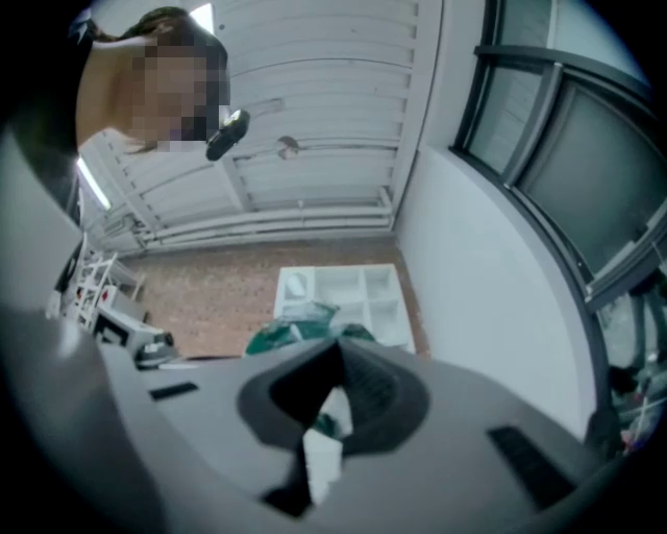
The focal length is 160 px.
Query: Tell me the depth offset from the pack at [285, 337] to the shelf at [344, 296].
Result: 4.2 feet
Query: What is the range offset of the spot at [303, 258] behind the spot at [460, 196]?
Result: 3.1 feet
Query: How far is the spot at [450, 270] away from the pack at [285, 337]?
Result: 4.0 feet
Query: Tell me the distance between the spot at [242, 324] and the shelf at [344, 296].
Result: 3.4 feet
Query: Give me the depth of the spot at [305, 270].
Result: 4.3 feet
